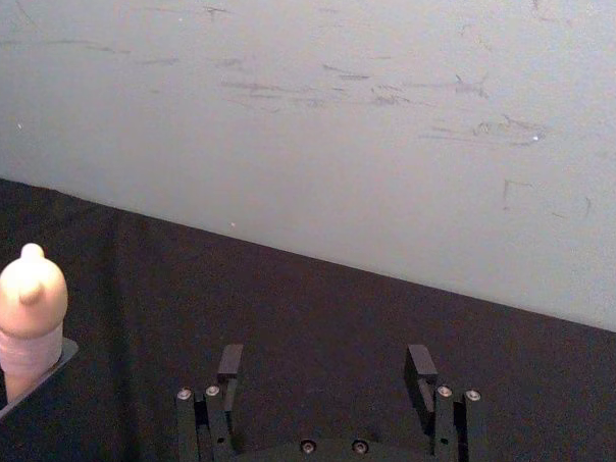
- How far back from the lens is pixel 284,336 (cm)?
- ~31.3 centimeters
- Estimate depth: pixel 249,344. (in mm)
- ~303 millimeters
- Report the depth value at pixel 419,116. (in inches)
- ~13.0 inches
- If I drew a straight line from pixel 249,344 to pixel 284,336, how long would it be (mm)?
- ~28 millimeters
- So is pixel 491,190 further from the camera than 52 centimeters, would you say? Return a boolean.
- false
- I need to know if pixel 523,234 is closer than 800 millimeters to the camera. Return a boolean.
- true
